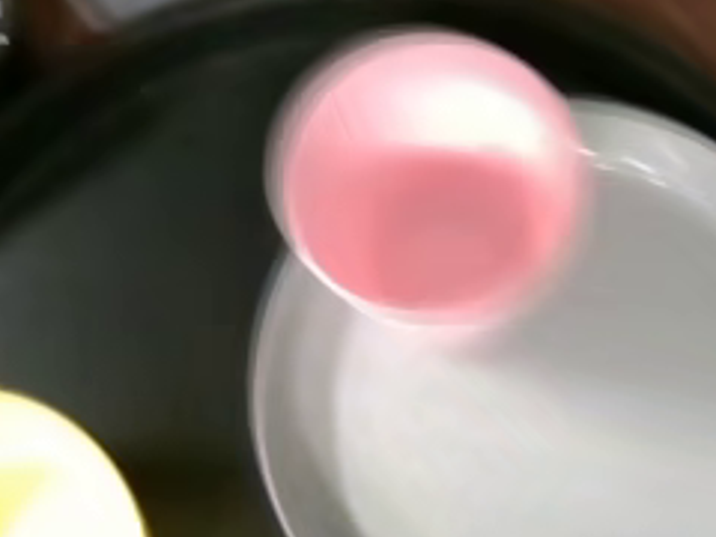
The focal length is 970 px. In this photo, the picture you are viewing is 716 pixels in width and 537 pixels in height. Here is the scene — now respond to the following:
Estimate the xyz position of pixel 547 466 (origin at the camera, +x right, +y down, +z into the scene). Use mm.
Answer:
(61, 63, 308)

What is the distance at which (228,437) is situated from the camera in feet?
1.061

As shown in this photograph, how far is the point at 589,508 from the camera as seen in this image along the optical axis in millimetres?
303

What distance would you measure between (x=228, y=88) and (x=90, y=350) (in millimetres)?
106

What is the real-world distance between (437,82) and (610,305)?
0.352ft

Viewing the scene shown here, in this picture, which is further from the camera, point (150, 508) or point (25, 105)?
point (25, 105)

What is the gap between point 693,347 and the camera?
311 millimetres

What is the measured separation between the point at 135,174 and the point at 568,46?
0.159 metres

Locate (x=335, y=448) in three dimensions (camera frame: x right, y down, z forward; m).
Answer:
(-0.007, 0.059, 0.314)

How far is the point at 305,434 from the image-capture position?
0.312 metres

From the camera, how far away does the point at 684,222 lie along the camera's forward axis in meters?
0.316

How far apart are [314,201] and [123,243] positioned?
118mm

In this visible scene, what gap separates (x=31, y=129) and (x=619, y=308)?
0.215 meters

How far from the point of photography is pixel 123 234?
0.346 metres

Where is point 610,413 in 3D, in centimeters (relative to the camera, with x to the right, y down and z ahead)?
(8.1, 4.7, 31.0)

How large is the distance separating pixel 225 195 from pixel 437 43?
118 millimetres

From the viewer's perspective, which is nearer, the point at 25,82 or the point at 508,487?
the point at 508,487

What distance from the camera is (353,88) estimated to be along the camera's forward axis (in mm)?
257

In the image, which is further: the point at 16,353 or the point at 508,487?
the point at 16,353

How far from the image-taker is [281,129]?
1.144 ft

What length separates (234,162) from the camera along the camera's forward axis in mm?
348
